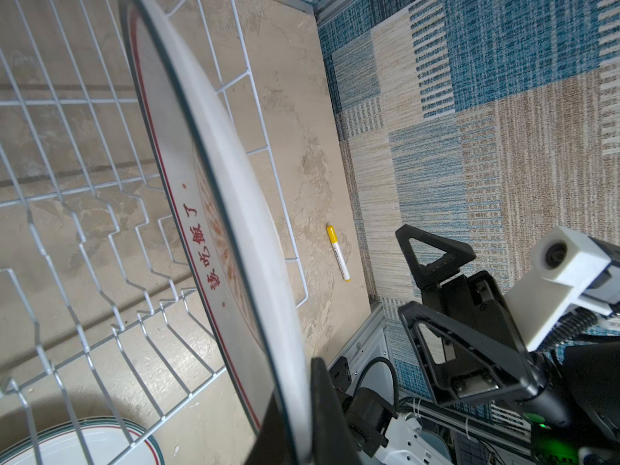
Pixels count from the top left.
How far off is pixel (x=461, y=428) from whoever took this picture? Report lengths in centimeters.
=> The scene depth at pixel (x=461, y=428) is 69.9 cm.
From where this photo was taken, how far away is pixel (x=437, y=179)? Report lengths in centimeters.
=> The range from the camera to pixel (x=437, y=179) is 57.6 cm.
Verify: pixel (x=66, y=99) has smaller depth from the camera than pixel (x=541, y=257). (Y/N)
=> N
